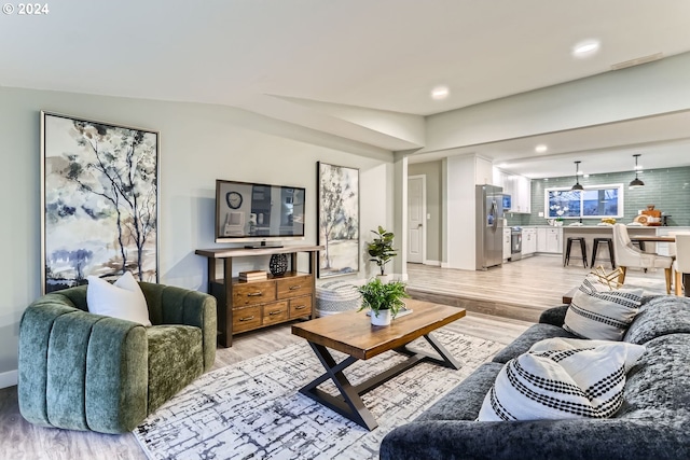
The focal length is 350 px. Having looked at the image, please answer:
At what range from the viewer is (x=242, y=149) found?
3861 mm

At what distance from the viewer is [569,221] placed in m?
10.2

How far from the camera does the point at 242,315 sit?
3.36 metres

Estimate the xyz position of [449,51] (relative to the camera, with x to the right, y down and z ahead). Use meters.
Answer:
(0.89, -1.52, 2.97)

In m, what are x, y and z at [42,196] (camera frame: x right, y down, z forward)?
(-2.26, -0.25, 2.61)

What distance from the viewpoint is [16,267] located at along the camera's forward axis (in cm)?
255

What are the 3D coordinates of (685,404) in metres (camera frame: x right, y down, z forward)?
(0.81, 0.41, 0.83)

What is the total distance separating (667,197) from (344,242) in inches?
349

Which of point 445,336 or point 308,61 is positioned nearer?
point 308,61

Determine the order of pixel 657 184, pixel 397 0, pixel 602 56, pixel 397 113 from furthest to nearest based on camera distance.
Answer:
pixel 657 184 > pixel 397 113 > pixel 602 56 > pixel 397 0

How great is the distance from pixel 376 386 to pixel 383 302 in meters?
0.60

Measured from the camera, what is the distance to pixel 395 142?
5.27 metres

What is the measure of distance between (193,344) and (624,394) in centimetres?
238

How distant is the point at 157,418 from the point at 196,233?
1.85m

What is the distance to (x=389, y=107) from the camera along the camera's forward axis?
451 cm

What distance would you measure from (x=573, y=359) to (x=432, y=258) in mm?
6763

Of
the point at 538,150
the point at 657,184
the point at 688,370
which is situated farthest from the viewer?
the point at 657,184

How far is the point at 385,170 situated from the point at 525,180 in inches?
253

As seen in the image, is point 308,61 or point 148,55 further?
point 308,61

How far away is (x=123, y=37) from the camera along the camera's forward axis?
2.04m

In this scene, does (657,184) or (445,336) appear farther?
(657,184)

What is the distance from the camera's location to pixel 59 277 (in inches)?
106

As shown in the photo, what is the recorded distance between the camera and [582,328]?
212 cm
